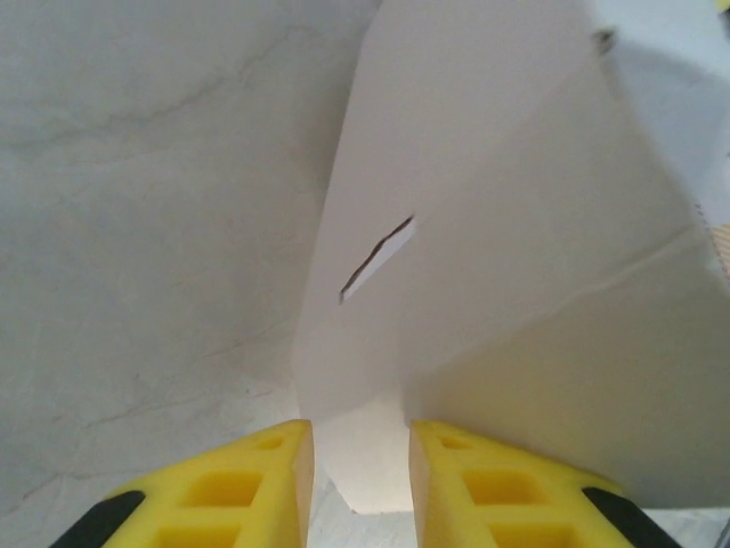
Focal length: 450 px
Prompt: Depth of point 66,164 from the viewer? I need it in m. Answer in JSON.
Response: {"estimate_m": 0.169}

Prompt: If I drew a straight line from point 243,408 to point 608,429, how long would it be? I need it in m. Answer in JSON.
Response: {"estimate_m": 0.146}

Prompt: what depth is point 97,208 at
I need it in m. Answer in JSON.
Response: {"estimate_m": 0.171}

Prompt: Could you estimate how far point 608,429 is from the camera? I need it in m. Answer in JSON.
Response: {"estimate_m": 0.066}

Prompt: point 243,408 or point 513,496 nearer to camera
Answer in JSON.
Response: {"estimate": "point 513,496"}

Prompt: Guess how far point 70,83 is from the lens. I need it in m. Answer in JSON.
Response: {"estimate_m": 0.179}

